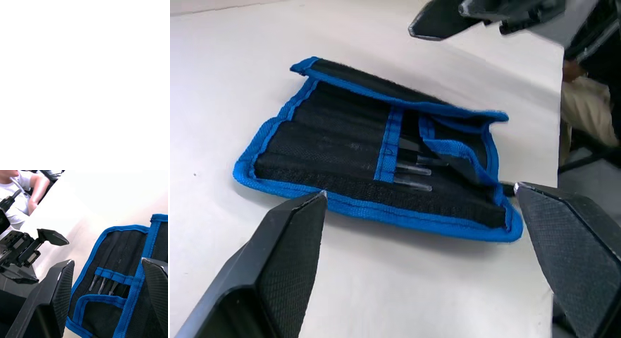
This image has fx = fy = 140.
Question: Let me know the depth of the person at (3,189). (Unit: centimeters)
Answer: 88.3 cm.

Question: dist point (96,326) to point (44,189)? (Unit: centimeters)
Answer: 94.0 cm.

Question: Give the 3D distance separating point (5,180) and the person at (3,189). (Unit: centimeters)
Answer: 6.4 cm.

Question: the camera and point (18,187) less than 180 cm apart?
Answer: Yep.

